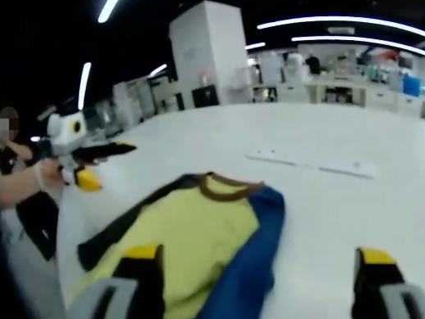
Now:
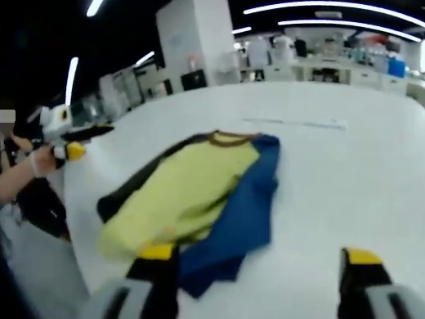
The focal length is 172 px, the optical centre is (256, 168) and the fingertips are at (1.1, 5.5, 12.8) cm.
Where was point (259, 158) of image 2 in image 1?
[258, 227]
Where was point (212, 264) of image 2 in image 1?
out of view
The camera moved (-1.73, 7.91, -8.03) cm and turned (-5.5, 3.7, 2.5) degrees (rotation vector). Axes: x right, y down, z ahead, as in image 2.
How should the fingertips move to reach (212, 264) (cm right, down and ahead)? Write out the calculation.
Match in image 1: out of view, so can't triangulate
Depth by eye ≈ 14.5 cm
Right of the camera ≈ -4.2 cm
Down from the camera ≈ 9.4 cm
From the fingertips = (right, down, depth) - fingertips = (-4.2, 9.4, 14.5) - (1.1, 5.5, 12.8) = (-5.3, 3.9, 1.7) cm
Would the fingertips close on that exact spot? no
